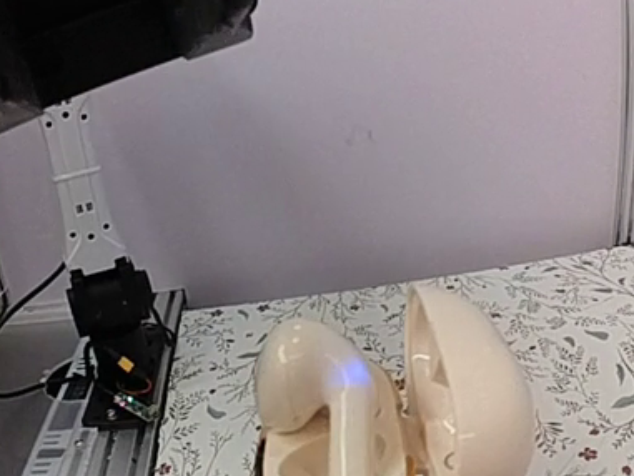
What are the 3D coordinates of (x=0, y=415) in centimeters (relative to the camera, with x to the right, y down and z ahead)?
(-35.4, 20.1, 54.8)

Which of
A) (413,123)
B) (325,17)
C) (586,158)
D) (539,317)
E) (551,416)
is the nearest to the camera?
(551,416)

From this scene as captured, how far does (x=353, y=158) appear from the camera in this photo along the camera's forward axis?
0.793 m

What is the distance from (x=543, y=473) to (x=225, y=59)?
2.019 feet

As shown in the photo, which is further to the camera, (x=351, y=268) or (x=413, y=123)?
(x=351, y=268)

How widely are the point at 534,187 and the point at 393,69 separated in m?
0.296

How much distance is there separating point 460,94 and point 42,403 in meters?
0.680

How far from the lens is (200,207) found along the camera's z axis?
791 mm

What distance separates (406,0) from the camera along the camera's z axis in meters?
0.724

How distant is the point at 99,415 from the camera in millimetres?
536

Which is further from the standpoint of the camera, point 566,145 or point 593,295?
point 566,145

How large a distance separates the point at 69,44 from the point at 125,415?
48.3cm

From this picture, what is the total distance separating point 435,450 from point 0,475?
54.2cm

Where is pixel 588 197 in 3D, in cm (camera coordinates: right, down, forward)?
(44.8, -6.4, 86.2)

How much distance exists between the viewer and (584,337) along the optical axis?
609mm

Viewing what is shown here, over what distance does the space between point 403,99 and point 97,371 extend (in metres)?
0.534

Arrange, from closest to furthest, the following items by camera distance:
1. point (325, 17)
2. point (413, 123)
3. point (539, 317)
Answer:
point (539, 317)
point (325, 17)
point (413, 123)

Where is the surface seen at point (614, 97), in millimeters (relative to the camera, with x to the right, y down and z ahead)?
(480, -223, 808)

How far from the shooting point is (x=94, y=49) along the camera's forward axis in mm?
137

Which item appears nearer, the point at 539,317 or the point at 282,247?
the point at 539,317

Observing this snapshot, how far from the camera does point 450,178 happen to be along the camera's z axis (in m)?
0.821

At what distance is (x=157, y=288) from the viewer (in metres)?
0.826

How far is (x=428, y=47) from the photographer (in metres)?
0.750
